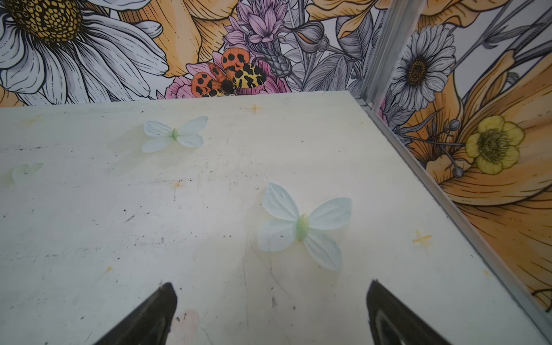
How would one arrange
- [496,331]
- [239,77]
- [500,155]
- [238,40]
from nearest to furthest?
[496,331]
[500,155]
[238,40]
[239,77]

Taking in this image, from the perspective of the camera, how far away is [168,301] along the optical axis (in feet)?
0.283

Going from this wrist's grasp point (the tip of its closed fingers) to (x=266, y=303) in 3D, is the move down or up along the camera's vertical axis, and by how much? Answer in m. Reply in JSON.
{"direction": "down", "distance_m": 0.046}

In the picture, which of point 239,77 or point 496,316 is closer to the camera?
point 496,316

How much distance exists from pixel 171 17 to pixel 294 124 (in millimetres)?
255

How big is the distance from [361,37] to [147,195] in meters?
0.436

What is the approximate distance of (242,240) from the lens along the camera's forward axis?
19.6cm

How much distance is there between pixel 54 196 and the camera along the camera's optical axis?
9.08 inches

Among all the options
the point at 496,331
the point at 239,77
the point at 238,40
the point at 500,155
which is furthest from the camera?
the point at 239,77

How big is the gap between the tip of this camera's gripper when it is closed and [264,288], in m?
0.084

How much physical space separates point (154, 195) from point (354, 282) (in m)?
0.231

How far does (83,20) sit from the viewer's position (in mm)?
303

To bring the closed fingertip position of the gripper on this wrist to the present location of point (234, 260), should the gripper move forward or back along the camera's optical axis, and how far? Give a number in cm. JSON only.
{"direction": "forward", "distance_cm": 9.0}

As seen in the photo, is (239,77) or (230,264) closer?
(230,264)

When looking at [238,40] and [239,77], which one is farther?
[239,77]

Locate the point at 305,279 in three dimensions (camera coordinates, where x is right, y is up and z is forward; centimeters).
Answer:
(3.1, -8.3, 17.4)

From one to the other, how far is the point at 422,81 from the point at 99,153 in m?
0.509

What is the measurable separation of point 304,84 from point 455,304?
1.289ft

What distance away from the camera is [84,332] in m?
0.149

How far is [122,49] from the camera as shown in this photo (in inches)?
13.17

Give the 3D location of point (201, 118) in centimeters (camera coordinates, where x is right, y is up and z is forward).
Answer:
(-12.0, 10.1, 33.5)

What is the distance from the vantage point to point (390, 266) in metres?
0.181

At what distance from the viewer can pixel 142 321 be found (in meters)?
0.070

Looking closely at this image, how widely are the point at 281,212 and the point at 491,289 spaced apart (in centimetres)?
19.6

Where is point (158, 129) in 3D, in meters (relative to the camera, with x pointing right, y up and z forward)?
(-0.183, 0.078, 0.314)

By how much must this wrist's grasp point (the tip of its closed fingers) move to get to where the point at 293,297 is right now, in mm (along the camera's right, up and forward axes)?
(20, -43, 70)

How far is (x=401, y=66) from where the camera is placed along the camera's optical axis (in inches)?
14.04
